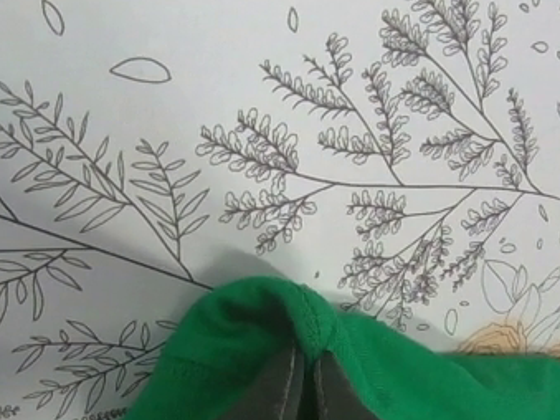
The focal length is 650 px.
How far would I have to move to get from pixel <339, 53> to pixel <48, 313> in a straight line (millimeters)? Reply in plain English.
The distance of pixel <339, 53> from pixel <48, 313> is about 84 millimeters.
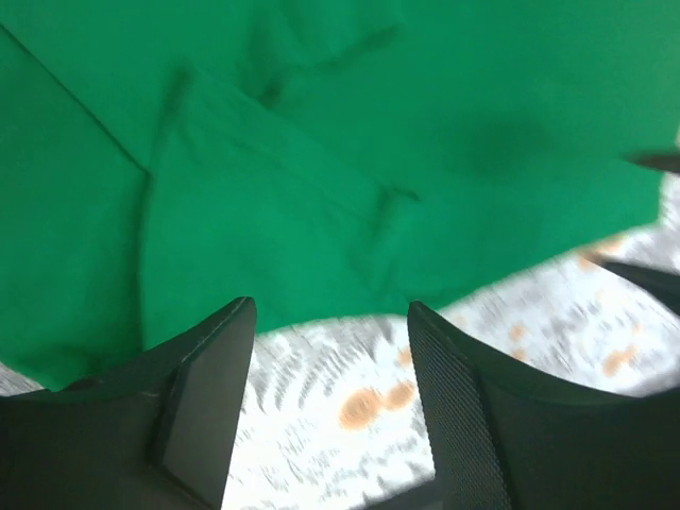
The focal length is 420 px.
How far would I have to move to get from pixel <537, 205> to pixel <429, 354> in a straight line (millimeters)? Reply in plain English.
The distance of pixel <537, 205> from pixel <429, 354> is about 282 millimeters.
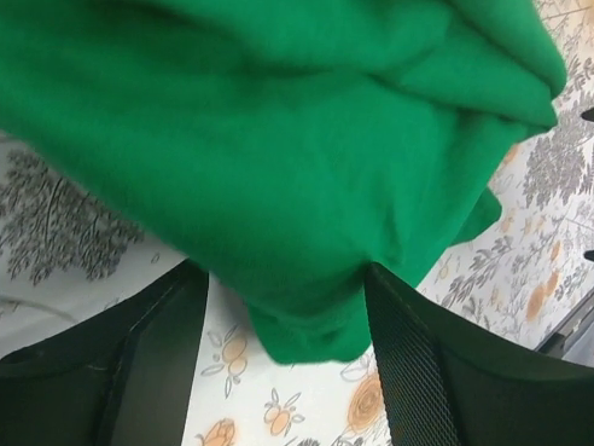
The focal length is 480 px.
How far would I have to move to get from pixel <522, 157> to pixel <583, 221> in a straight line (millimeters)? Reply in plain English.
The distance of pixel <522, 157> from pixel <583, 221> is about 215 millimeters.
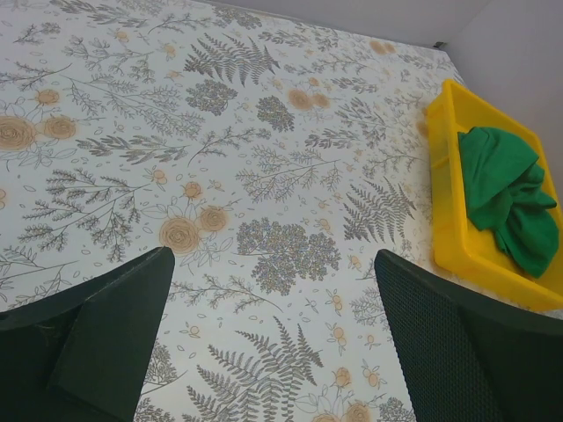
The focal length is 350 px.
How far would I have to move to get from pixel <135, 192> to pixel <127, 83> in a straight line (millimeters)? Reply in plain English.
The distance of pixel <135, 192> from pixel <127, 83> is about 145 millimeters.
